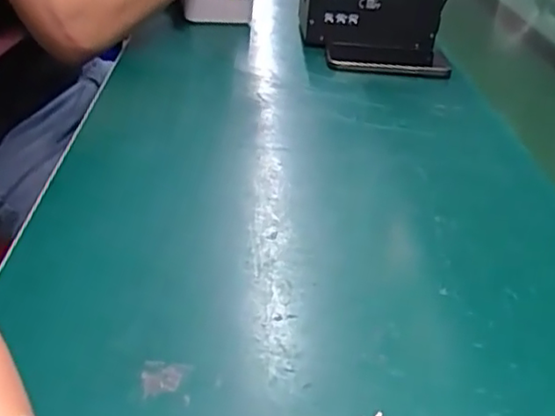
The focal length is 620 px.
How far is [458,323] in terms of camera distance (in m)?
0.395

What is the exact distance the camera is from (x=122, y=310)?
39.2 centimetres

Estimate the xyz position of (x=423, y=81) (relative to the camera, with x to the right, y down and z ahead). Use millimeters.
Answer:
(187, -162, 771)

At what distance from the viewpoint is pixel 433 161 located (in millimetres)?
578

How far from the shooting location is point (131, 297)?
40.7 centimetres

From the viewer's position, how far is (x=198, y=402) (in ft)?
1.114

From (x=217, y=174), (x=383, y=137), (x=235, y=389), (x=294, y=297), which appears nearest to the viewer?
(x=235, y=389)

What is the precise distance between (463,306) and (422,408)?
0.318ft

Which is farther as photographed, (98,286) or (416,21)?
(416,21)

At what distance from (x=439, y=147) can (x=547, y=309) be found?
0.241m

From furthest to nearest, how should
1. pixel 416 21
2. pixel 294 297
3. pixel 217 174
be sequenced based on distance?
pixel 416 21
pixel 217 174
pixel 294 297

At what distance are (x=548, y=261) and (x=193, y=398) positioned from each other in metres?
0.271

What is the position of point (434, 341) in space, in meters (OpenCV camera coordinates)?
(0.098, 0.083, 0.379)

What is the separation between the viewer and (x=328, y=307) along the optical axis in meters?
0.402

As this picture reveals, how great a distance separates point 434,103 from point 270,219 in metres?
0.306

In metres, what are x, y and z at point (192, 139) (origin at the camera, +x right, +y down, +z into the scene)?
(-0.083, -0.069, 0.628)

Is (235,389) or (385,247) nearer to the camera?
(235,389)

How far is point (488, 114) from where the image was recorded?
69.5 centimetres

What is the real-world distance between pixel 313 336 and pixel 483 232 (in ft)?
0.587

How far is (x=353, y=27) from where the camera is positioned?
32.57 inches

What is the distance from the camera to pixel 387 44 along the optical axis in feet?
2.715

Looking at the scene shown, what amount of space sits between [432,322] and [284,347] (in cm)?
9.9

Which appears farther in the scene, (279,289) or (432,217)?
(432,217)
